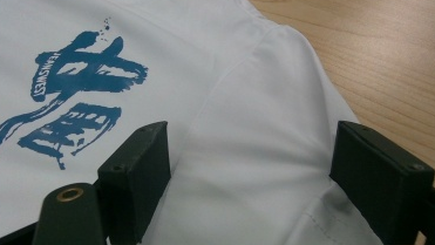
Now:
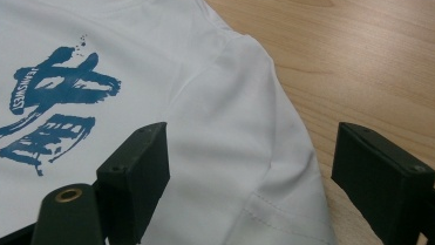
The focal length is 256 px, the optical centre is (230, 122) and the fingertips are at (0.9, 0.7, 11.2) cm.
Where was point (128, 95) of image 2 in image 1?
[156, 84]
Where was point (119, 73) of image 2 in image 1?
[145, 59]
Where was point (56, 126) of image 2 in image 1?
[80, 115]
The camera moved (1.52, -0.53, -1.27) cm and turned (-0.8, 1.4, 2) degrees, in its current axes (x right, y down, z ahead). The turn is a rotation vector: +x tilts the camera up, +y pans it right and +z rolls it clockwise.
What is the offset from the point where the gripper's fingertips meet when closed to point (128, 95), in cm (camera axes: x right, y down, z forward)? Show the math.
Match in image 1: (156, 84)
Lens distortion: small
With the camera's turn undone = (156, 84) rotated by (0.8, -1.4, -2) degrees = (148, 83)
Disparity in x = 148 - 128 = 20 px
Pixels from centre = 148 - 230 = -82 px
Depth = (focal length * move right - pixels from centre * move ahead) / disparity = (256 * 1.52 - (-82) * (-1.27)) / 20 = (389.12 - 104.14) / 20 = 284.98 / 20 = 14.2 cm
Right of the camera = (x - centre x) * depth / focal length = (128 - 230) * 14.2 / 256 = -5.7 cm
Down from the camera = (y - centre y) * depth / focal length = (95 - 122) * 14.2 / 256 = -1.5 cm
From the fingertips = (right, down, depth) - fingertips = (-5.7, -1.5, 14.2) - (0.9, 0.7, 11.2) = (-6.6, -2.2, 3.0) cm
Would closing now pinch that exact spot? no
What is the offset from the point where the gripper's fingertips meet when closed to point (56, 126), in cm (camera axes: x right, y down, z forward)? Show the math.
Match in image 1: (80, 115)
Lens distortion: small
With the camera's turn undone = (80, 115) rotated by (0.8, -1.4, -2) degrees = (71, 117)
Disparity in x = 71 - 56 = 15 px
Pixels from centre = 71 - 230 = -159 px
Depth = (focal length * move right - pixels from centre * move ahead) / disparity = (256 * 1.52 - (-159) * (-1.27)) / 15 = (389.12 - 201.93) / 15 = 187.19 / 15 = 12.5 cm
Right of the camera = (x - centre x) * depth / focal length = (56 - 230) * 12.5 / 256 = -8.5 cm
Down from the camera = (y - centre y) * depth / focal length = (126 - 122) * 12.5 / 256 = 0.2 cm
From the fingertips = (right, down, depth) - fingertips = (-8.5, 0.2, 12.5) - (0.9, 0.7, 11.2) = (-9.4, -0.5, 1.3) cm
Would closing now pinch that exact spot? no
